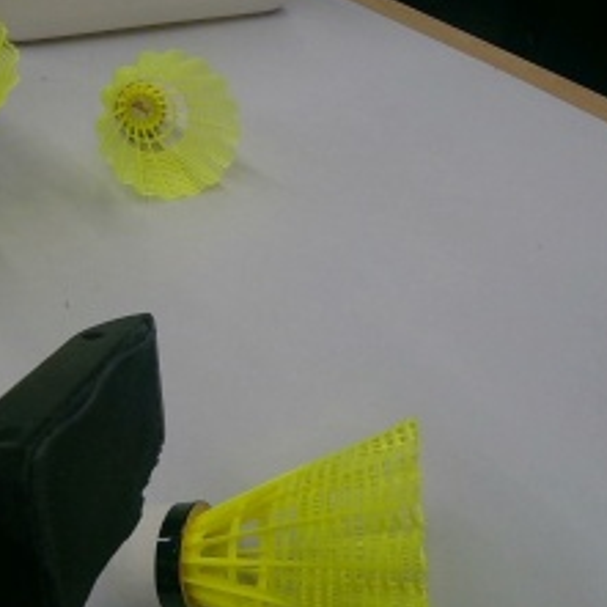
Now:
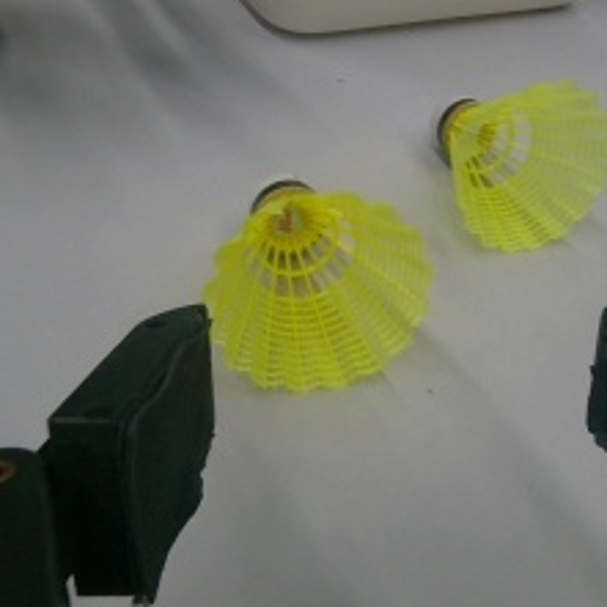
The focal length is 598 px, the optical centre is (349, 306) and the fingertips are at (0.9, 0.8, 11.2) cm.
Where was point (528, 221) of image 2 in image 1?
[190, 174]
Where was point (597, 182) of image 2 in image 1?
[233, 135]
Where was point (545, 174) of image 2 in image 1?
[199, 135]
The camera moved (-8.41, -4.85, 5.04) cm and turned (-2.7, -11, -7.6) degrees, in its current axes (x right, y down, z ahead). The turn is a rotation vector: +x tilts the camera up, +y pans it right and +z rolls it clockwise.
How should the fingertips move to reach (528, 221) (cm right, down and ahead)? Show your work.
Same point in image 1: (190, 174)
Lens distortion: small
Without the rotation = (190, 174) rotated by (2.7, 11, 7.6) degrees = (327, 136)
Shift in x = 327 - 528 = -201 px
Pixels from centre = 327 - 349 = -22 px
Depth = (focal length * move right - pixels from centre * move ahead) / shift = (598 * (-8.41) - (-22) * 5.04) / (-201) = (-5029.18 - (-110.88)) / (-201) = -4918.3 / (-201) = 24.5 cm
Right of the camera = (x - centre x) * depth / focal length = (528 - 349) * 24.5 / 598 = 7.3 cm
Down from the camera = (y - centre y) * depth / focal length = (221 - 306) * 24.5 / 598 = -3.5 cm
Offset = (right, down, depth) - fingertips = (7.3, -3.5, 24.5) - (0.9, 0.8, 11.2) = (6.4, -4.3, 13.3) cm
Is that point where the fingertips would close? no
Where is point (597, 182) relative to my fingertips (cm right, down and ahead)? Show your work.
Same point in image 1: (233, 135)
Lens distortion: small
Without the rotation = (233, 135) rotated by (2.7, 11, 7.6) degrees = (373, 101)
Shift in x = 373 - 597 = -224 px
Pixels from centre = 373 - 349 = 24 px
Depth = (focal length * move right - pixels from centre * move ahead) / shift = (598 * (-8.41) - 24 * 5.04) / (-224) = (-5029.18 - 120.96) / (-224) = -5150.14 / (-224) = 23.0 cm
Right of the camera = (x - centre x) * depth / focal length = (597 - 349) * 23.0 / 598 = 9.5 cm
Down from the camera = (y - centre y) * depth / focal length = (182 - 306) * 23.0 / 598 = -4.8 cm
Offset = (right, down, depth) - fingertips = (9.5, -4.8, 23.0) - (0.9, 0.8, 11.2) = (8.6, -5.6, 11.8) cm
Is that point where the fingertips would close? no
